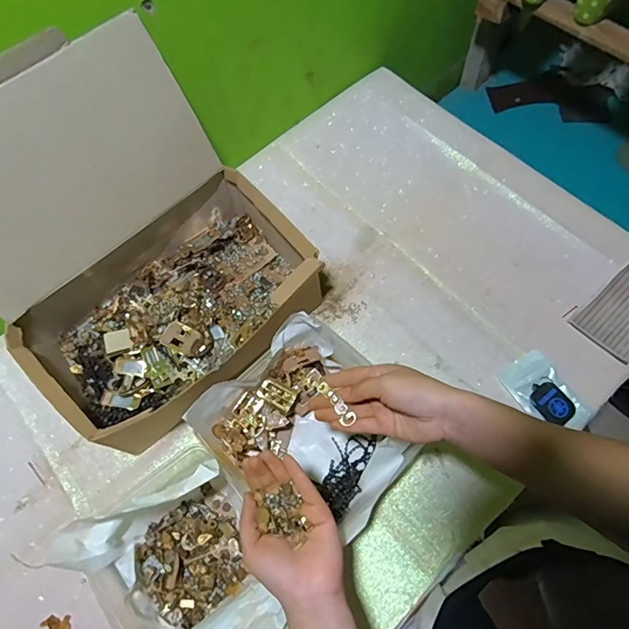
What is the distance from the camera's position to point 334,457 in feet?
1.745

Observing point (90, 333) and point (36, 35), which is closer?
point (36, 35)

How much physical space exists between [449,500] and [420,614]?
11.7 cm

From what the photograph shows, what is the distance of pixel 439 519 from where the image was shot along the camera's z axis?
0.500 metres

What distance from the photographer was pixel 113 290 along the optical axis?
61.8cm

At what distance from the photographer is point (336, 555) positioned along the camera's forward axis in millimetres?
371

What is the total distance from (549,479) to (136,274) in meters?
0.533

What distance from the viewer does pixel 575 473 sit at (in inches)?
14.13

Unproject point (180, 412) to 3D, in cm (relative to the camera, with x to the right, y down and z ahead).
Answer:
(-14.4, 10.5, 47.7)

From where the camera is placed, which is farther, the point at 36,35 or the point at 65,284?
the point at 65,284

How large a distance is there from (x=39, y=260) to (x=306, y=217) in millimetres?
360

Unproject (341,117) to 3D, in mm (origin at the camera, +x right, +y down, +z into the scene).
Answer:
(44, -325, 733)

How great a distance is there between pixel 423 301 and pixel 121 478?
44.7 centimetres

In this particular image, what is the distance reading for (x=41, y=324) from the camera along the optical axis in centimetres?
55.0

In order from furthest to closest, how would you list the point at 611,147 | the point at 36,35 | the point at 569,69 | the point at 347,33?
the point at 569,69 → the point at 611,147 → the point at 347,33 → the point at 36,35

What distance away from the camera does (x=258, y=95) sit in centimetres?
64.7

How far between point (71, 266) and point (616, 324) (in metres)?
0.667

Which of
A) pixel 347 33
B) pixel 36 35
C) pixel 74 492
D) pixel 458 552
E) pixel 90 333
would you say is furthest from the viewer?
pixel 347 33

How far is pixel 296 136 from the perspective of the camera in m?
0.728

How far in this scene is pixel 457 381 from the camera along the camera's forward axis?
1.851 feet

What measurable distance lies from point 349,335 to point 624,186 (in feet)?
1.992

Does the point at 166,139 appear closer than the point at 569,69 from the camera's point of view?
Yes

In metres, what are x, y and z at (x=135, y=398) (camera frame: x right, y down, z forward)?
(-0.207, 0.096, 0.513)
